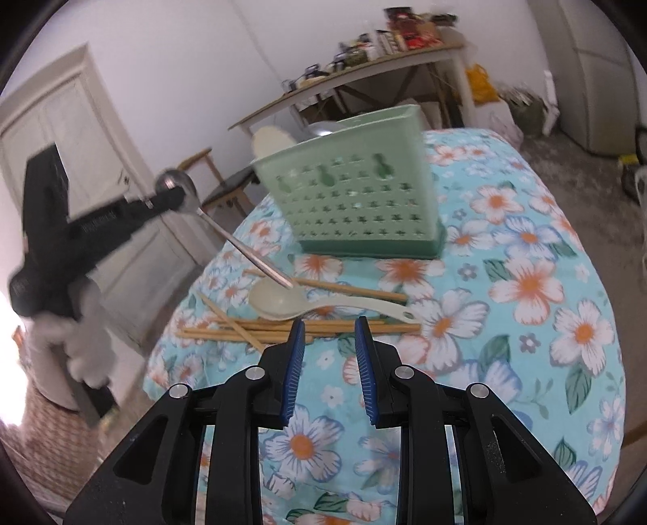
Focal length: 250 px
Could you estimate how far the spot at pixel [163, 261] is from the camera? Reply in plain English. Looking through the camera, the spot at pixel [163, 261] is about 147.8 centimetres away.
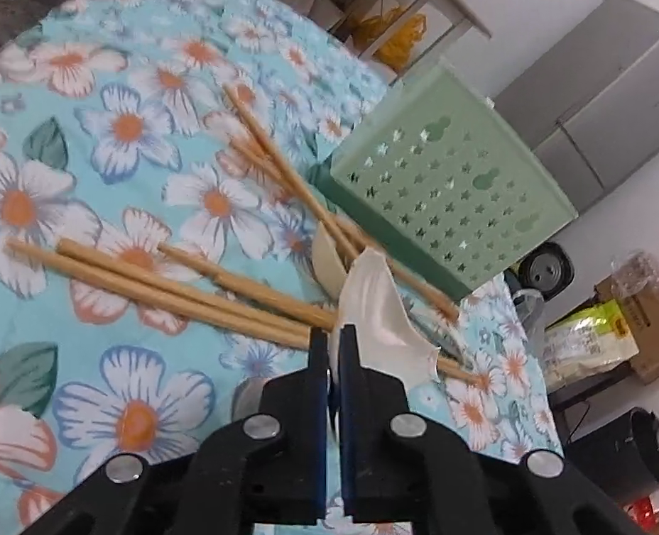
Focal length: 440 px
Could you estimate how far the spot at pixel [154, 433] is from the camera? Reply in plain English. Looking through the camera, the spot at pixel [154, 433] is about 14.6 centimetres away.
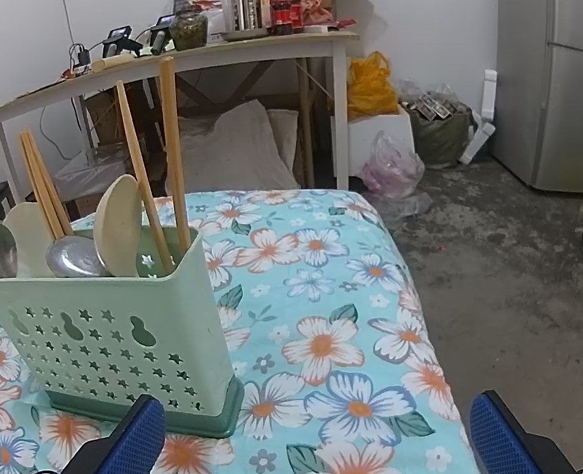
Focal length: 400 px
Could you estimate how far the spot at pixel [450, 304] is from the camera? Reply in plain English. Looking through the camera, the spot at pixel [450, 304] is about 106.6 centimetres away.
